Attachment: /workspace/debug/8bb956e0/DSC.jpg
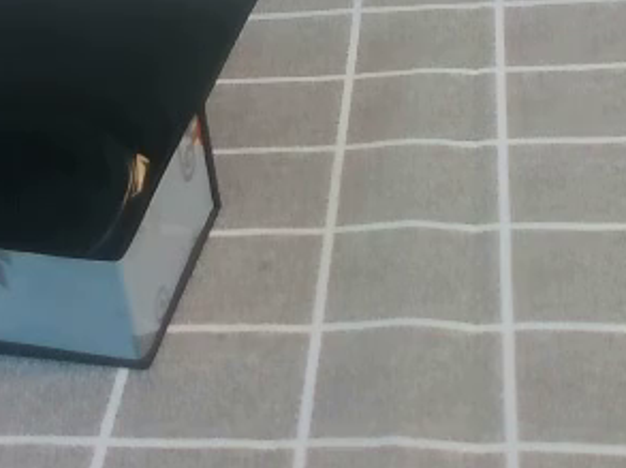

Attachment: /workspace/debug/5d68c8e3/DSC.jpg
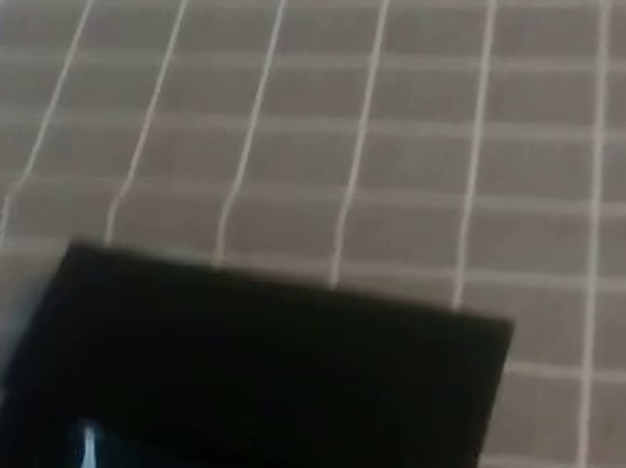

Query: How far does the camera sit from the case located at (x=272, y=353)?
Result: 43.8 centimeters
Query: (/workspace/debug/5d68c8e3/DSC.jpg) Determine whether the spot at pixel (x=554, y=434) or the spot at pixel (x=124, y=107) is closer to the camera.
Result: The spot at pixel (x=554, y=434)
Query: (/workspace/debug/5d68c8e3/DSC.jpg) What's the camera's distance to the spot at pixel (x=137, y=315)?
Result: 45.6 centimeters
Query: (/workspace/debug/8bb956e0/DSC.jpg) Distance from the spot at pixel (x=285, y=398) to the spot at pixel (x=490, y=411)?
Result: 4.9 centimeters
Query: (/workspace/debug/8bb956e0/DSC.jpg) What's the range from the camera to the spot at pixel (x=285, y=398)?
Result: 31.5 centimeters
